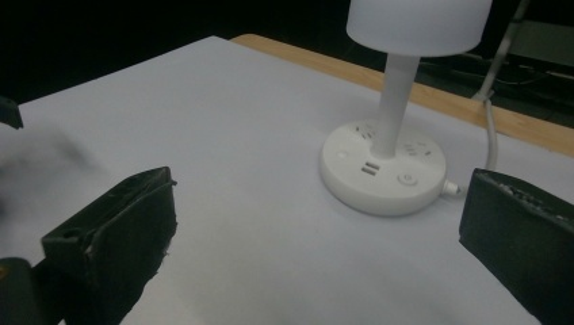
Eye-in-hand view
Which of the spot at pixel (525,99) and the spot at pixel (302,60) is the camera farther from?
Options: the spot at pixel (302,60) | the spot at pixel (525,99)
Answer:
the spot at pixel (525,99)
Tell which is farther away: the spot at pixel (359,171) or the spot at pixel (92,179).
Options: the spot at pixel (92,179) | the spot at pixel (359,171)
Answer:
the spot at pixel (92,179)
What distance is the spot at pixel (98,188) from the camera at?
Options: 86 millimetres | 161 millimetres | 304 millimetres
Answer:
304 millimetres
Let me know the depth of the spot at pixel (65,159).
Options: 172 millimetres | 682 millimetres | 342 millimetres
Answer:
342 millimetres
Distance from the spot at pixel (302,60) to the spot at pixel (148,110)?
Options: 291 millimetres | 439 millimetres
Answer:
291 millimetres
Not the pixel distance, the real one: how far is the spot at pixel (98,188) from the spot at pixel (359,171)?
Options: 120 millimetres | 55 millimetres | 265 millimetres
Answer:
265 millimetres
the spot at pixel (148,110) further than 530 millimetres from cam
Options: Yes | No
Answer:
No
